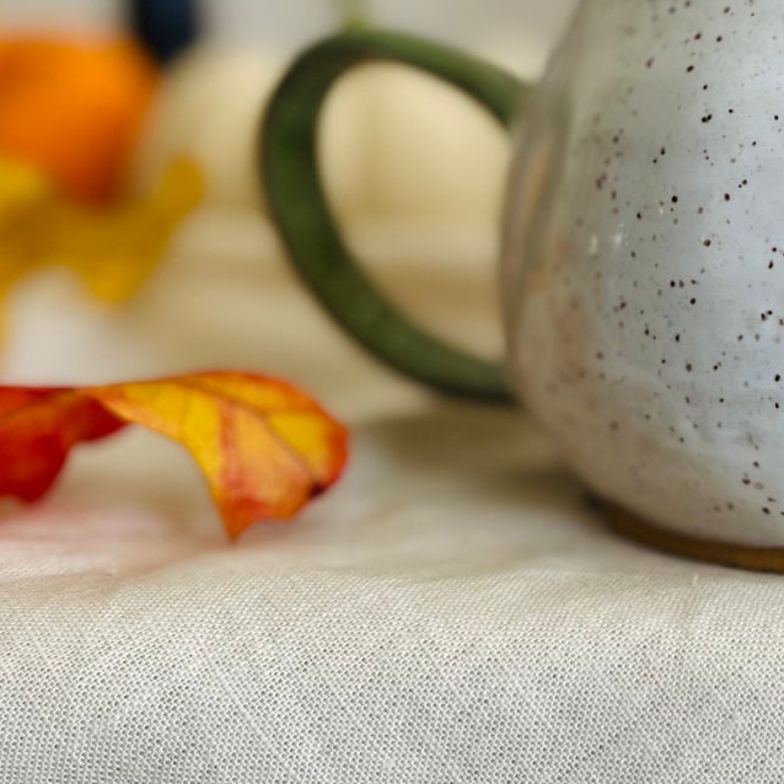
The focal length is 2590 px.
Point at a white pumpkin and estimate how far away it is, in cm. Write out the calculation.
Pixel: (360, 138)
Edges: (151, 113), (506, 156)
Span in pixels = √((506 − 151)² + (156 − 113)²) = 358 px
Real span ≈ 7.5 cm
Distance from the camera = focal length × real span ÷ span in pixels = 2590 × 7.5 ÷ 358 = 54.3 cm
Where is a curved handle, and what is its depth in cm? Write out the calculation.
Pixel: (322, 227)
Edges: (342, 38), (398, 369)
Span in pixels = √((398 − 342)² + (369 − 38)²) = 336 px
Real span ≈ 5.0 cm
Distance from the camera = focal length × real span ÷ span in pixels = 2590 × 5.0 ÷ 336 = 38.5 cm
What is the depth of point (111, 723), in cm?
29.8
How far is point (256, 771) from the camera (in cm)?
29.7
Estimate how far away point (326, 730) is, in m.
0.299
